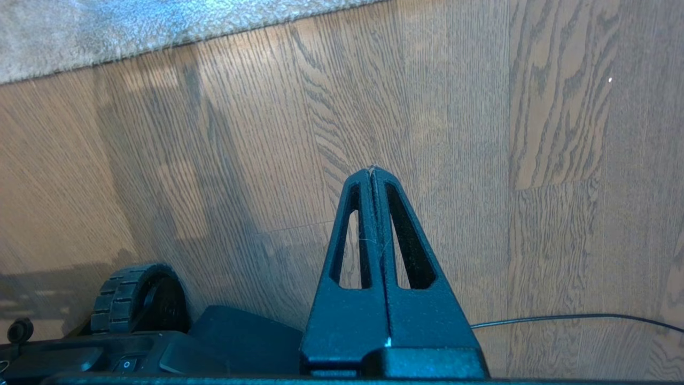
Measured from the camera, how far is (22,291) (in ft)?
1.891

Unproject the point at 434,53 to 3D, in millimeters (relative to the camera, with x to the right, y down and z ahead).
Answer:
(110, -171, 409)

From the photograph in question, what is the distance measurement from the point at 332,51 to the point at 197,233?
0.331 metres

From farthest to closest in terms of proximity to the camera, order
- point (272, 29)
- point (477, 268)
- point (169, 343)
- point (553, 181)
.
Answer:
point (477, 268), point (553, 181), point (272, 29), point (169, 343)

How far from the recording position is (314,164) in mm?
474

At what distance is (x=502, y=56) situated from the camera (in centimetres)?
40.9

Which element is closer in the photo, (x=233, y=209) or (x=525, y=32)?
(x=525, y=32)

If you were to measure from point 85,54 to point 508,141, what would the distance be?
0.536 meters

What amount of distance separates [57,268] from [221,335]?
308mm

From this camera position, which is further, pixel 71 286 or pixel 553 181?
pixel 71 286

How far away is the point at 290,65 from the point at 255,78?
0.048 m

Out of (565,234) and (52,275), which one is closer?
(565,234)

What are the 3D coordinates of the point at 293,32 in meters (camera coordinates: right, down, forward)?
(-0.058, -0.194, 0.405)

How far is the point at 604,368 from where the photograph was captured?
625 mm

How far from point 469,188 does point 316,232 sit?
9.04 inches

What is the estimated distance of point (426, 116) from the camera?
441 mm

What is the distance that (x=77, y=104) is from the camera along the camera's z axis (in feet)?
1.457

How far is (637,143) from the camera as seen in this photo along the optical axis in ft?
1.492

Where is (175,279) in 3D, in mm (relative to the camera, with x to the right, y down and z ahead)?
(-267, 131, 546)

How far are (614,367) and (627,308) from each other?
136 millimetres

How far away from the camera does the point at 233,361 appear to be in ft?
1.496

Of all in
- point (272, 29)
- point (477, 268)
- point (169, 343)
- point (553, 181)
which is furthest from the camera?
point (477, 268)

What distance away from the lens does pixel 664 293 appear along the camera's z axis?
0.560 m
